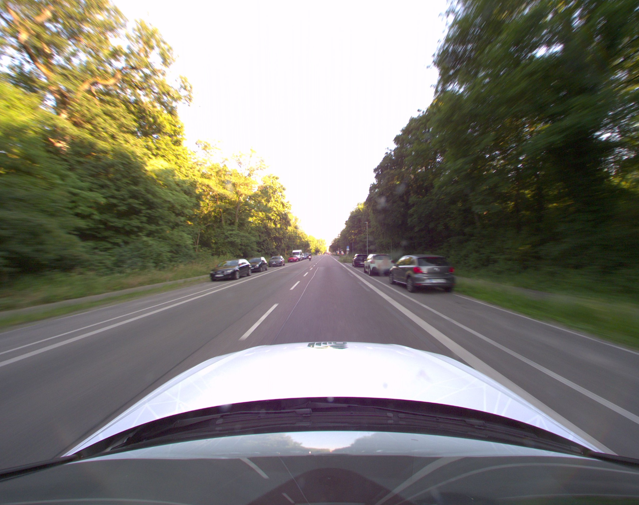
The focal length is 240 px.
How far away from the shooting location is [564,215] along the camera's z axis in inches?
435

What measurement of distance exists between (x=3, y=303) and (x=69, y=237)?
12.1 ft

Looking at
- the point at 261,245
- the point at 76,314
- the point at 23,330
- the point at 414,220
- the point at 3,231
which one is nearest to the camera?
the point at 23,330

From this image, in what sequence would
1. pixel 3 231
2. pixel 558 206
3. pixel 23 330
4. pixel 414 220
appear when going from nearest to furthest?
pixel 23 330 < pixel 3 231 < pixel 558 206 < pixel 414 220

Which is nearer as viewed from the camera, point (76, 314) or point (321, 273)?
point (76, 314)

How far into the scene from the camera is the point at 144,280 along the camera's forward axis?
15.8 metres

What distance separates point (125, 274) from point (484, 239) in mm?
22635

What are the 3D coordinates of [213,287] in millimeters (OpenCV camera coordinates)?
(-5583, 1792, 12808)

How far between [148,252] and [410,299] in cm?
1908

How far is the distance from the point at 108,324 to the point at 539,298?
36.8 feet

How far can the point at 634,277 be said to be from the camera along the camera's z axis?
25.5 feet

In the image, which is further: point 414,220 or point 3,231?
point 414,220

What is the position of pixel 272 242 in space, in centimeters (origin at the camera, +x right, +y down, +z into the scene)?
(-1081, -221, 5623)

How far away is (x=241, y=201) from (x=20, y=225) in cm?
2600

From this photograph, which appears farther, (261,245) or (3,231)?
(261,245)

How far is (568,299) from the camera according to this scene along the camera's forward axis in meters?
5.45

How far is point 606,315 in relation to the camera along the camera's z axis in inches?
180

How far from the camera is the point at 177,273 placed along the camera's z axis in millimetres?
19332

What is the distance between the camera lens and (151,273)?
17189 mm

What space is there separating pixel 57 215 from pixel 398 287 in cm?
1754

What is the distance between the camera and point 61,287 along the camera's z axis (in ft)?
36.6

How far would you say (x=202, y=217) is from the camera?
4091cm

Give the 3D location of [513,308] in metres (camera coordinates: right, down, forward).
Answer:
(5.17, 1.48, 6.31)
